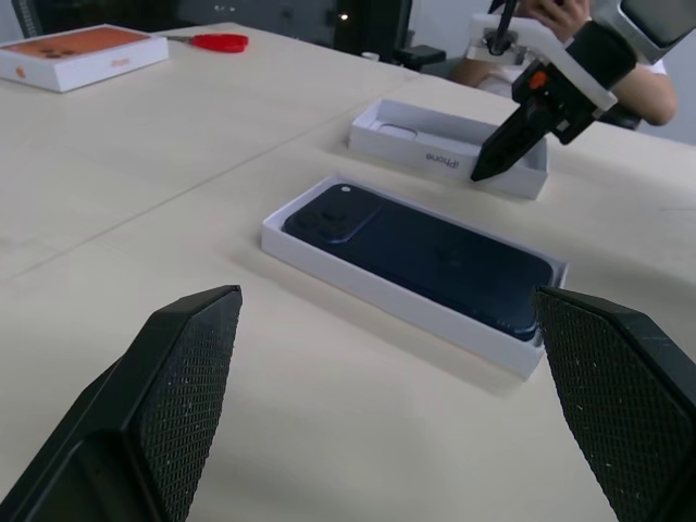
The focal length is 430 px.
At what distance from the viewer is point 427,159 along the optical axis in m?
0.389

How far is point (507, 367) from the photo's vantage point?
8.46 inches

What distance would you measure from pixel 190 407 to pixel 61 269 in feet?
0.711

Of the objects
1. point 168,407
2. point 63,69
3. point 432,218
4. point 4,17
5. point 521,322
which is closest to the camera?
point 168,407

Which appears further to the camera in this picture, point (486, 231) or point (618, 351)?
point (486, 231)

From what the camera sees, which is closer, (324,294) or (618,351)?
(618,351)

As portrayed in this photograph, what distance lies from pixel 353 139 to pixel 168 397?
0.370 m

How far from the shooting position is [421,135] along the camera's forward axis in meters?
0.460

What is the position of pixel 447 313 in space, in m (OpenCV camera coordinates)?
(0.051, 0.027, 0.223)

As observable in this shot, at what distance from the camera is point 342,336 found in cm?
22.2

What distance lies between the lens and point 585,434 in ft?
0.264

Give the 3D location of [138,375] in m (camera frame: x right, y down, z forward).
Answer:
(-0.031, 0.017, 0.062)

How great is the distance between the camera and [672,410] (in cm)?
5.9

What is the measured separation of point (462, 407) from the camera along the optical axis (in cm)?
19.5

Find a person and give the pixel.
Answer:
(642, 91)

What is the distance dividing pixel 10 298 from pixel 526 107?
0.358 meters

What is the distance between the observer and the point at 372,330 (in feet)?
0.748

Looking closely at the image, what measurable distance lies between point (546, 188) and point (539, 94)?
99mm
